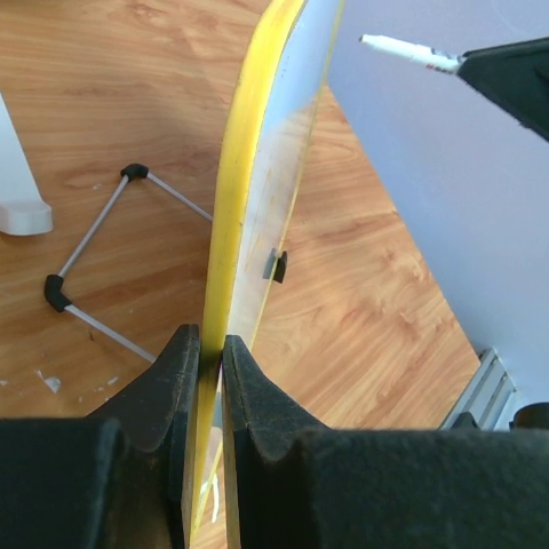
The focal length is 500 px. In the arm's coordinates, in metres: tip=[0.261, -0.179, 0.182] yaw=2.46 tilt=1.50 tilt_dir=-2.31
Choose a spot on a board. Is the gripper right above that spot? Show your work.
Board: pixel (241, 214)
Spot straight below the gripper: (13, 456)
Error right in the image ~ -0.030 m (measured in the arm's xy plane; from this camera angle, the point appears right of the landing spot)
Error up in the image ~ -0.001 m
Image right, in the arm's axes = (cos(yaw), sin(yaw)) = (cos(2.46), sin(2.46)) = (-0.777, 0.630)
Image up, in the arm's axes = (-sin(yaw), cos(yaw)) = (-0.630, -0.777)
Move = error right * image right + error up * image up = -0.030 * (-0.777, 0.630) + (-0.001) * (-0.630, -0.777) = (0.024, -0.018) m
Target = tip + move = (0.261, -0.179) + (0.024, -0.018) = (0.285, -0.197) m
Length of the move = sqrt(0.024**2 + (-0.018)**2) = 0.030 m
Lined up (within 0.02 m)? 0.030 >= 0.02, so no
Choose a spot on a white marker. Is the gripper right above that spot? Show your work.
White marker: pixel (440, 62)
Spot straight below the gripper: (13, 456)
Error right in the image ~ 0.107 m
Error up in the image ~ 0.181 m
Image right, in the arm's axes = (cos(yaw), sin(yaw)) = (cos(2.46), sin(2.46)) = (-0.777, 0.630)
Image up, in the arm's axes = (-sin(yaw), cos(yaw)) = (-0.630, -0.777)
Move = error right * image right + error up * image up = 0.107 * (-0.777, 0.630) + 0.181 * (-0.630, -0.777) = (-0.197, -0.073) m
Target = tip + move = (0.261, -0.179) + (-0.197, -0.073) = (0.064, -0.252) m
Length of the move = sqrt((-0.197)**2 + (-0.073)**2) = 0.210 m
Lined up (within 0.02 m)? 0.210 >= 0.02, so no
